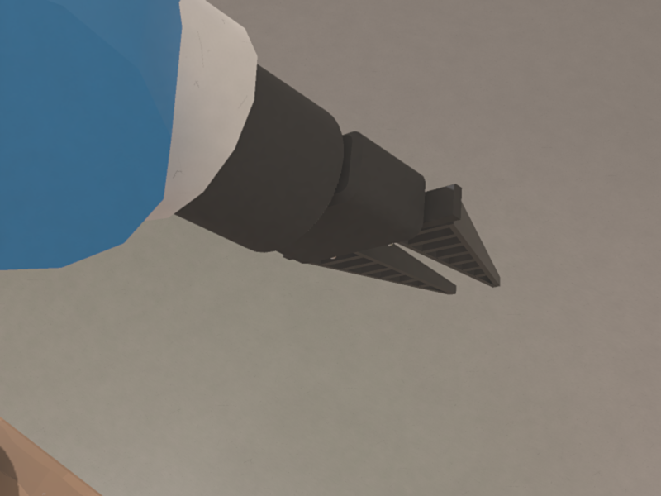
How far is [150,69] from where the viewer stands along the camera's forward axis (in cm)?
23.0

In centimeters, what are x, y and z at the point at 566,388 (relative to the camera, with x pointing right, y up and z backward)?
(49.7, -29.7, -177.4)

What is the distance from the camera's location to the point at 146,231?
6.732 feet

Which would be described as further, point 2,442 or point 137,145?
point 2,442

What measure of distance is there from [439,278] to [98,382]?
1.44 meters

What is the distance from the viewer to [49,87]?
0.728 ft

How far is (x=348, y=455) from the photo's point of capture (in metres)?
1.66

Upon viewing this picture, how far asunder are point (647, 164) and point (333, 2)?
1132 millimetres

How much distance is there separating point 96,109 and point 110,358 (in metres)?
1.65

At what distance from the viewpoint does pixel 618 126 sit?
2.35 m

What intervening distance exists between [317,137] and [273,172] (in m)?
0.03

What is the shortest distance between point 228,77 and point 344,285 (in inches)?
65.83

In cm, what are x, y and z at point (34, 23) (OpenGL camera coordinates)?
(-7.3, 5.5, -20.8)

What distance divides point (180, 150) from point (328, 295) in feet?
5.43

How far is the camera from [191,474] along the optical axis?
162.6cm

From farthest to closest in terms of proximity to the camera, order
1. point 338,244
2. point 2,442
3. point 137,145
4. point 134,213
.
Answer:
point 2,442 > point 338,244 > point 134,213 > point 137,145

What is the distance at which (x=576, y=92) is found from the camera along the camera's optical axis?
96.65 inches

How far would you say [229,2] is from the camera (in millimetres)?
2737

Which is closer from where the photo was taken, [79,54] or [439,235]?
[79,54]

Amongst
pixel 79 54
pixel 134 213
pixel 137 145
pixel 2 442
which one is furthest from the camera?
pixel 2 442

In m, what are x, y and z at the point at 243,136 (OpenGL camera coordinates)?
(-0.031, 0.040, -0.301)

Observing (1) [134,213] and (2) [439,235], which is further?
(2) [439,235]

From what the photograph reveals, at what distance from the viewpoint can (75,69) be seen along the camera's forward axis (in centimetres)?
21.8
